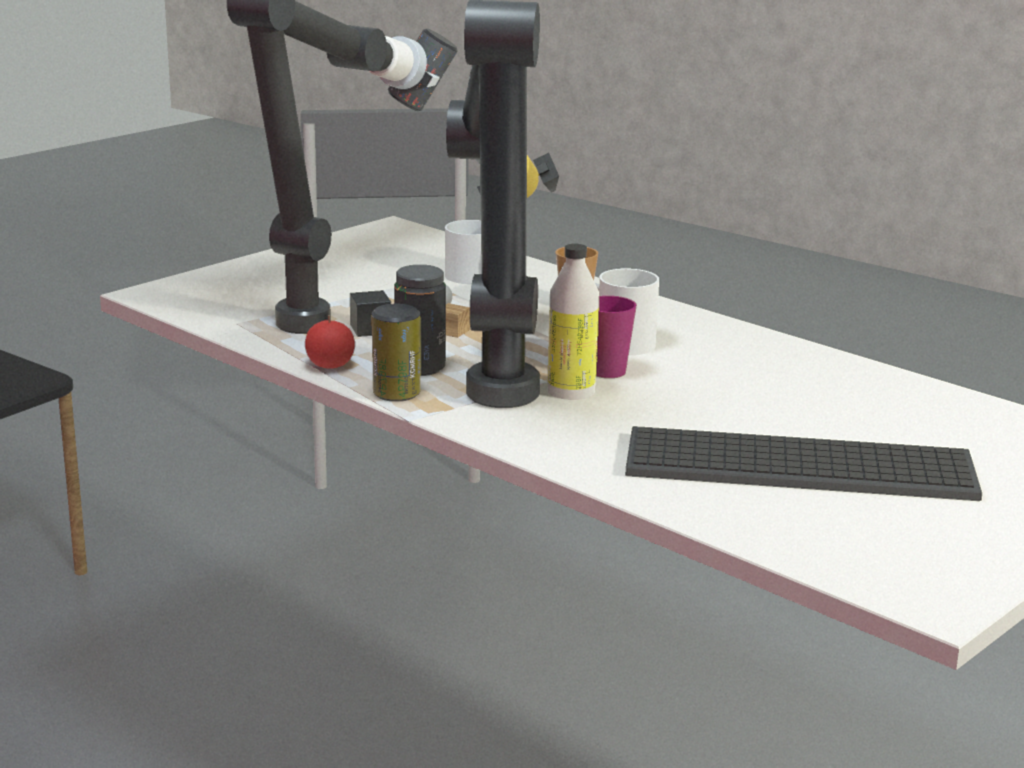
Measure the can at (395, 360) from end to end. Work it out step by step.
Real size ≈ 13.2 cm
Opposite edges: (395, 304), (396, 401)
Size in pixels = √((396 - 395)² + (401 - 304)²) = 97 px
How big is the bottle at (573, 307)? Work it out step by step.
Real size ≈ 21.7 cm
Opposite edges: (571, 399), (575, 244)
Size in pixels = √((575 - 571)² + (399 - 244)²) = 155 px
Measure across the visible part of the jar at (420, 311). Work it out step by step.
Real size ≈ 15.7 cm
Opposite edges: (420, 264), (420, 375)
Size in pixels = 375 - 264 = 111 px
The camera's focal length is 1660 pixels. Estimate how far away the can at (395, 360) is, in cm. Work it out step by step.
Distance from the camera = focal length · real size / size in pixels = 1660 · 13.2 / 97 = 225.9 cm
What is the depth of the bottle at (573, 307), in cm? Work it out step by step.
Distance from the camera = focal length · real size / size in pixels = 1660 · 21.7 / 155 = 232.4 cm
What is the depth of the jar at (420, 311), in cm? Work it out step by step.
Distance from the camera = focal length · real size / size in pixels = 1660 · 15.7 / 111 = 234.8 cm
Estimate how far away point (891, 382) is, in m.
2.374
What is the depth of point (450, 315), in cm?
249.9
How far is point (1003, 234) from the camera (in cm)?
549.0
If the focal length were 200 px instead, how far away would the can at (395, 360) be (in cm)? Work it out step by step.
Distance from the camera = focal length · real size / size in pixels = 200 · 13.2 / 97 = 27.2 cm
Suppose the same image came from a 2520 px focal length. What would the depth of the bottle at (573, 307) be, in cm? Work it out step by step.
Distance from the camera = focal length · real size / size in pixels = 2520 · 21.7 / 155 = 352.8 cm
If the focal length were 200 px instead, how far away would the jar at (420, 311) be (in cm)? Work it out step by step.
Distance from the camera = focal length · real size / size in pixels = 200 · 15.7 / 111 = 28.3 cm
